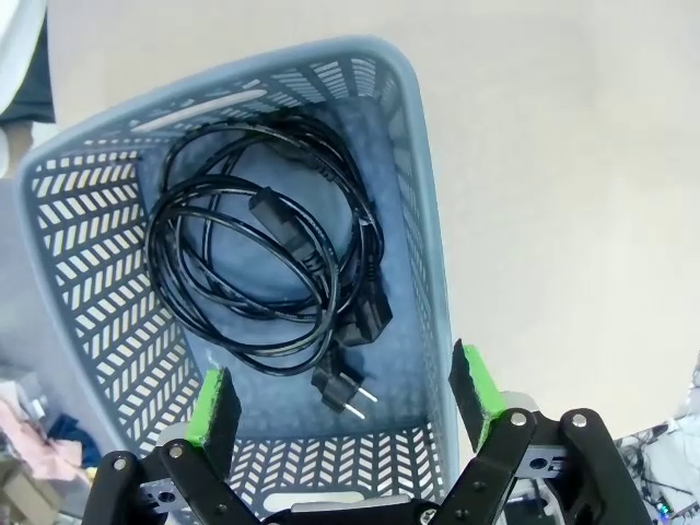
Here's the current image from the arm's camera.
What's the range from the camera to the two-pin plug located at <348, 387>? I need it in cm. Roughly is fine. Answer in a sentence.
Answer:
Along the camera's viewing axis, the two-pin plug located at <348, 387> is 32 centimeters out.
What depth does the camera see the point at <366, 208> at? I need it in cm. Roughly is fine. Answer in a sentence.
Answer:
The estimated depth of the point at <366, 208> from the camera is 26 centimeters.
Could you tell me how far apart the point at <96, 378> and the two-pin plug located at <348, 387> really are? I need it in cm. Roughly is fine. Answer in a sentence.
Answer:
The segment joining the point at <96, 378> and the two-pin plug located at <348, 387> has a length of 20 centimeters.
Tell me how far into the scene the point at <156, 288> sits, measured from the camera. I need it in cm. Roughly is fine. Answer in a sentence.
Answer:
From the look of it, the point at <156, 288> is 29 centimeters from the camera.
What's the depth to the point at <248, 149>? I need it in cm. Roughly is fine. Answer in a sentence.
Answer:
The point at <248, 149> appears at a camera distance of 27 centimeters.
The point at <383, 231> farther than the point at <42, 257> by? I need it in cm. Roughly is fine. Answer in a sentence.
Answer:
In this image, the point at <383, 231> is behind the point at <42, 257> by roughly 10 centimeters.
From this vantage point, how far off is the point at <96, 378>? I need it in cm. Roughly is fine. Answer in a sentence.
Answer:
The distance between the lens and the point at <96, 378> is 22 centimeters.
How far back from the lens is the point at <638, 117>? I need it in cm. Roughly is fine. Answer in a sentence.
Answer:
From the look of it, the point at <638, 117> is 24 centimeters from the camera.
